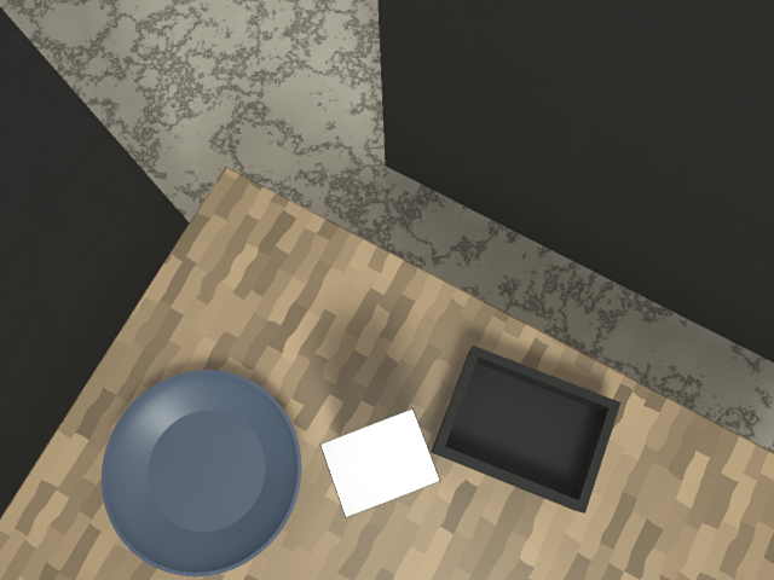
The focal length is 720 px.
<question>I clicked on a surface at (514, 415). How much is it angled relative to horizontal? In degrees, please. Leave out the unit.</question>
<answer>0</answer>
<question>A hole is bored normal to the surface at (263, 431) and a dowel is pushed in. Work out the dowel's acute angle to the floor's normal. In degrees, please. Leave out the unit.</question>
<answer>23</answer>
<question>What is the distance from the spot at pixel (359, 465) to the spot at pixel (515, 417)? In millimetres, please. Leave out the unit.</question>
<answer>220</answer>
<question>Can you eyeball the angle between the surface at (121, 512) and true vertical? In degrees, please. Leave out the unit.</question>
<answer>58</answer>
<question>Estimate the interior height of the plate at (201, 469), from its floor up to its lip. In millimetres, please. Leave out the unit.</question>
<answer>17</answer>
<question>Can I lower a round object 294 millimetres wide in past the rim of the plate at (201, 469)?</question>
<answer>nope</answer>
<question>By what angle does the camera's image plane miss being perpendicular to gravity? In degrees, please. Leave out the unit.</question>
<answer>13</answer>
